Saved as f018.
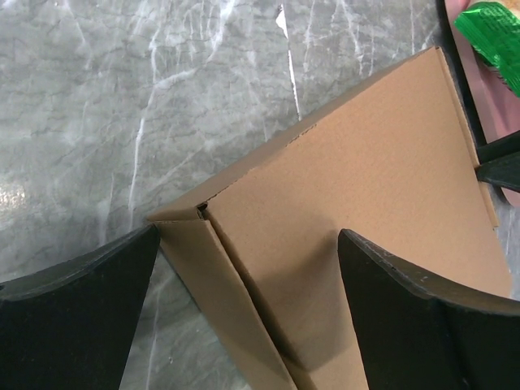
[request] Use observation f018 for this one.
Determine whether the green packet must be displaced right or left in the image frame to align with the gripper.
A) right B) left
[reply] B) left
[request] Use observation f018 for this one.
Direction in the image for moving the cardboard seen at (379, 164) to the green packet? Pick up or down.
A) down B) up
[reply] B) up
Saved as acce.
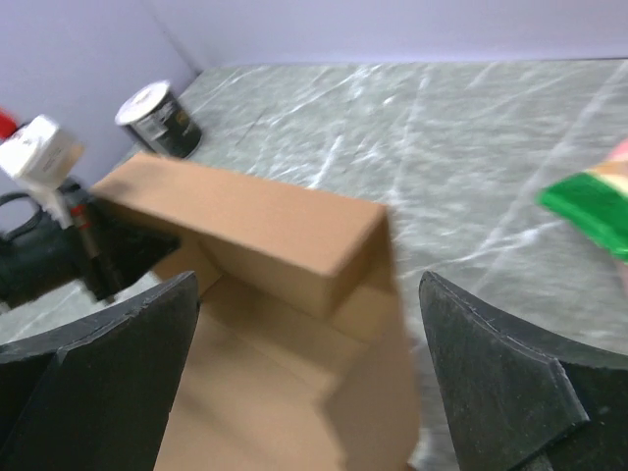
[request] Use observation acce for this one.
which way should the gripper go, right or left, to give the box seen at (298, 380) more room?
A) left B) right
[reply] B) right
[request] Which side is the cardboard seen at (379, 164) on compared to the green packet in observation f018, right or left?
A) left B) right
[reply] A) left
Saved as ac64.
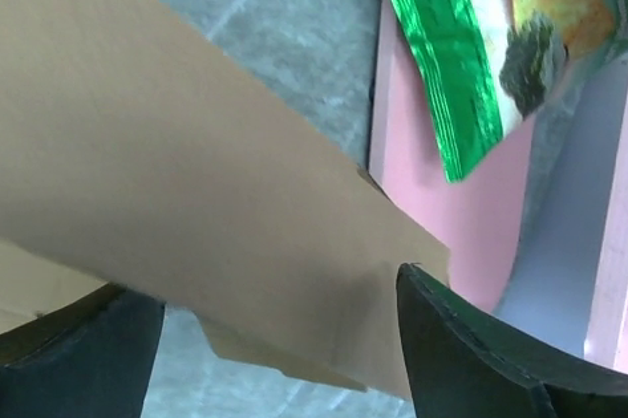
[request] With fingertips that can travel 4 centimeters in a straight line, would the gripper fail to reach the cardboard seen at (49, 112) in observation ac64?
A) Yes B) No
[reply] A) Yes
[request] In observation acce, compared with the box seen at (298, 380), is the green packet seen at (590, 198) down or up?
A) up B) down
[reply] A) up
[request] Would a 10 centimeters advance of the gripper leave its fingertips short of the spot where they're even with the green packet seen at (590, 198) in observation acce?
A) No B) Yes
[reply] B) Yes
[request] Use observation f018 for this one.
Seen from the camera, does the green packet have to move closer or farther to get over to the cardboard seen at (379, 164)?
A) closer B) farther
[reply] A) closer
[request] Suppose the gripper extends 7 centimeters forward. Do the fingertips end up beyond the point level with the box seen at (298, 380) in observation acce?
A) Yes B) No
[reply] A) Yes
